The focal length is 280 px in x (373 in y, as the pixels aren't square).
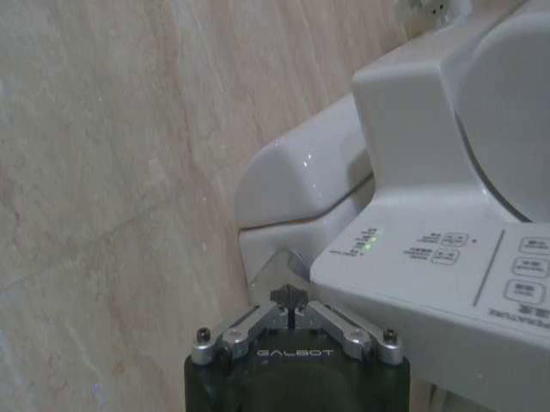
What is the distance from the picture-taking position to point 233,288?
372 mm

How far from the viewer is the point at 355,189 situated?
0.28 metres

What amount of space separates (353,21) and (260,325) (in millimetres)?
643

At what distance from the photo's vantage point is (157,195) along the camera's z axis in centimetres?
33.9

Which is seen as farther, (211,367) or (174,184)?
(174,184)

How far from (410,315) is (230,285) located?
25.9 centimetres

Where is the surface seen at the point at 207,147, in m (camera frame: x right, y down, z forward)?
(-0.094, -0.067, 0.385)

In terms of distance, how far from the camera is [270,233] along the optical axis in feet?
0.98

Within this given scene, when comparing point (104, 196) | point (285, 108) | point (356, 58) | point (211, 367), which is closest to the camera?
point (211, 367)

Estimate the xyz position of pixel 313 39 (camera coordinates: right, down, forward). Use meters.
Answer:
(0.073, -0.254, 0.544)

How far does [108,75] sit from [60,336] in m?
0.22

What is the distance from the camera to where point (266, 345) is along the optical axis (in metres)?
0.14

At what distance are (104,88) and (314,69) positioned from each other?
0.36 meters

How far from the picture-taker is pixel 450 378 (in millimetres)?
142

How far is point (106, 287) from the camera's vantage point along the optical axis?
0.30 metres

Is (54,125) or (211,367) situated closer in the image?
(211,367)

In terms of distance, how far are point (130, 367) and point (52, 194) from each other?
157 mm

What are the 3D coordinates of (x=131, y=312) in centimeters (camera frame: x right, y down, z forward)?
(-15.8, 8.3, 30.5)

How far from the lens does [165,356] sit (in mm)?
315

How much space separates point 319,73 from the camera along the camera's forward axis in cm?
53.7

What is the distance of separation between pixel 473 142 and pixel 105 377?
1.190ft

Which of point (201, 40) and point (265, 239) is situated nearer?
point (265, 239)

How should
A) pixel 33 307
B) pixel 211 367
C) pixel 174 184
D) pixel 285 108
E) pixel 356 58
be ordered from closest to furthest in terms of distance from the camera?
pixel 211 367 → pixel 33 307 → pixel 174 184 → pixel 285 108 → pixel 356 58
